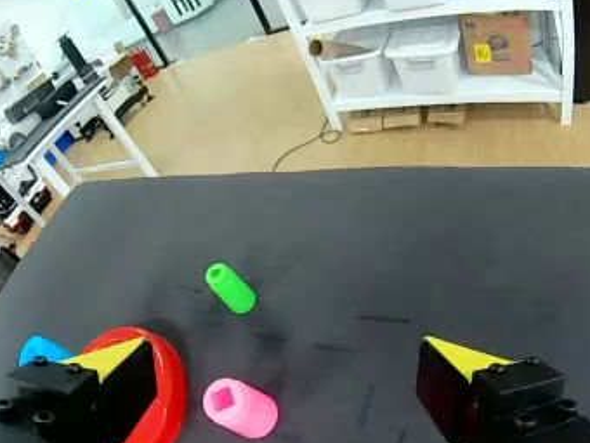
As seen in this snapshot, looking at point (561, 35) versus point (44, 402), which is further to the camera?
point (561, 35)

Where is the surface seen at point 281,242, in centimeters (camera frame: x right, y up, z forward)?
(-1.4, -2.2, 39.4)

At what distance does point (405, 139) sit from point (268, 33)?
242.0 cm

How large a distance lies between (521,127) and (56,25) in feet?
16.805

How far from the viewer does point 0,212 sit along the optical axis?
3.347 metres

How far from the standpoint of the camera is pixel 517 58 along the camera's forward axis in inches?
48.14

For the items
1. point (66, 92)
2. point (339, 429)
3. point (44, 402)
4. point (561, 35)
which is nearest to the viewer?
point (44, 402)

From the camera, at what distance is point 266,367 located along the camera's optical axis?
11.91 inches

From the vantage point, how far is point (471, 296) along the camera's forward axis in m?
0.270

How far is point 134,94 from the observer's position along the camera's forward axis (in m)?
3.361

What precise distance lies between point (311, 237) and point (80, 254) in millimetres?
424

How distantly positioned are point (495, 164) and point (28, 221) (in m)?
3.984

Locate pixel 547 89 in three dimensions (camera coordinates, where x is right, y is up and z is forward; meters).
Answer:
(1.032, 0.537, 1.171)

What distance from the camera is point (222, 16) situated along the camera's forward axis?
10.796 feet

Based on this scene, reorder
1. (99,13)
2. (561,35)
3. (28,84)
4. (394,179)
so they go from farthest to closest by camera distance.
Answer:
(99,13), (28,84), (561,35), (394,179)

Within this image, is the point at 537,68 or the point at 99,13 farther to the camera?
the point at 99,13

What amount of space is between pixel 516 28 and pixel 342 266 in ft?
4.621

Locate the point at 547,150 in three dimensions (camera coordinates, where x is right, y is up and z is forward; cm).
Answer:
(98.7, 27.6, 117.2)

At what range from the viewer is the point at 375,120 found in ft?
5.312

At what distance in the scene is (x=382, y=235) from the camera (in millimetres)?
348

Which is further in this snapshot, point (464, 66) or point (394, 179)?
point (464, 66)

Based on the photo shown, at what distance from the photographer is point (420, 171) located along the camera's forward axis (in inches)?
14.99

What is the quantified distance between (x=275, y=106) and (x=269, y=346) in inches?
80.00
